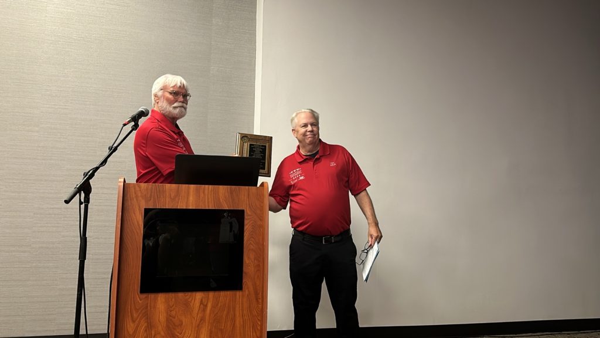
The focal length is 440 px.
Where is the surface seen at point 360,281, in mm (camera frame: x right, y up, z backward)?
(480, -892, -3498)

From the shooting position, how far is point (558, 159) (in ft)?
13.8

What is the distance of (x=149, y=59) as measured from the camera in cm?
334

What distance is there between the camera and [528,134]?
4.16m

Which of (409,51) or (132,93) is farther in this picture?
(409,51)

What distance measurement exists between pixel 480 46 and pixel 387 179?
1593 mm

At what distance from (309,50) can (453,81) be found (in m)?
1.38

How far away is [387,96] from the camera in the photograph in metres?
3.79

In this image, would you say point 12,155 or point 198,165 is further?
point 12,155

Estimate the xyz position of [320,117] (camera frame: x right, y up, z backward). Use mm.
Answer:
(169, 416, -3584)

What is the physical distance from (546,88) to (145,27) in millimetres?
3673

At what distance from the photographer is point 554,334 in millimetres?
3840

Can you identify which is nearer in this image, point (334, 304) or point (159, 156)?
point (159, 156)

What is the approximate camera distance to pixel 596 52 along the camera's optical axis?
4461mm

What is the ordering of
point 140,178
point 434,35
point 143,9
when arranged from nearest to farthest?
point 140,178
point 143,9
point 434,35

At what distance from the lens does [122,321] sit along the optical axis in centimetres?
165

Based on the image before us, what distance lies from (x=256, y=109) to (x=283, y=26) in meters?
0.70

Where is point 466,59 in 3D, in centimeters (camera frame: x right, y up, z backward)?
(153, 100, -406)

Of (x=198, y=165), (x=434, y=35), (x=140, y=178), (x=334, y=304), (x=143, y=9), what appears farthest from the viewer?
(x=434, y=35)

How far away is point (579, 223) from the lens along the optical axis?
13.7ft

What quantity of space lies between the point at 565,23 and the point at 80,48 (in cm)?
443

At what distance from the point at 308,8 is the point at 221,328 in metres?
2.76

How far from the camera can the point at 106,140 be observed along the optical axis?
319 centimetres
